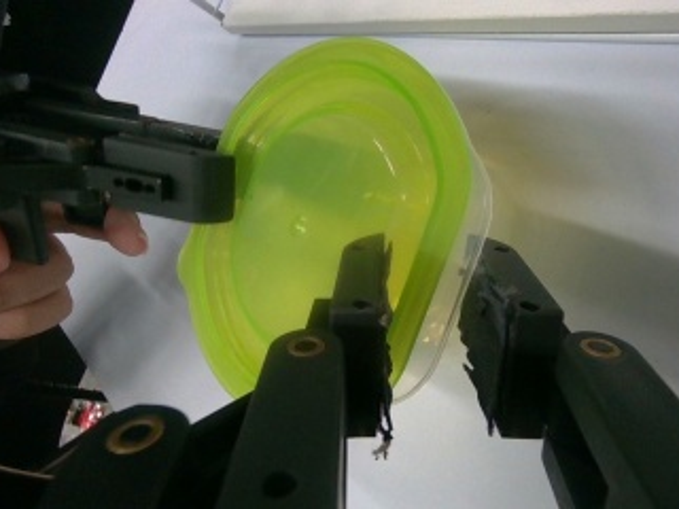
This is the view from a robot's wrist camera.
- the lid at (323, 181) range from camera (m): 0.138
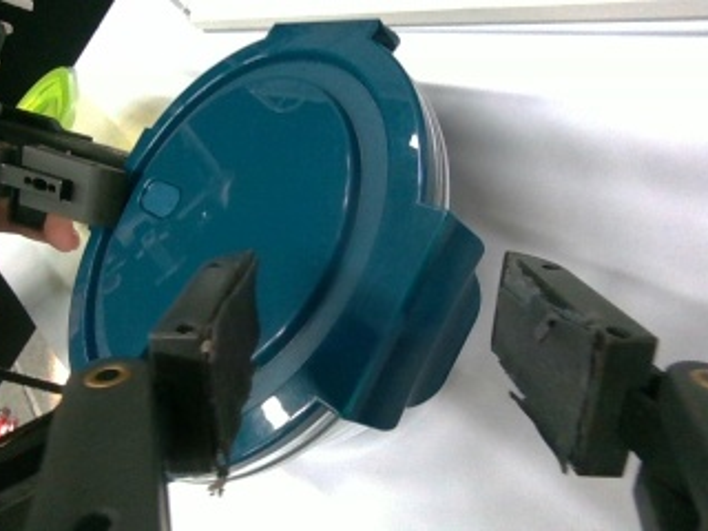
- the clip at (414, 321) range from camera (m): 0.105
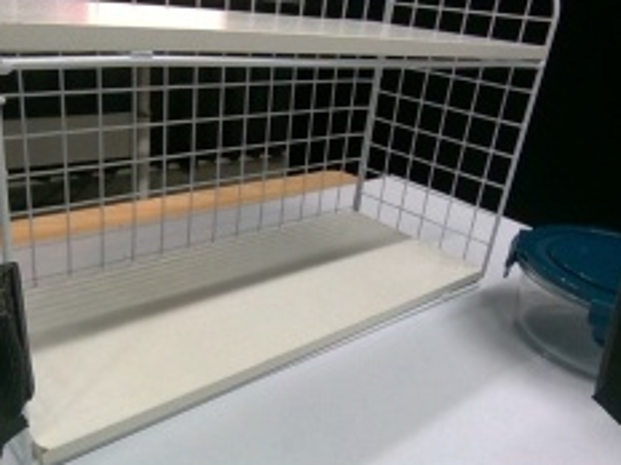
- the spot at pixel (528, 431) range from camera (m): 0.347
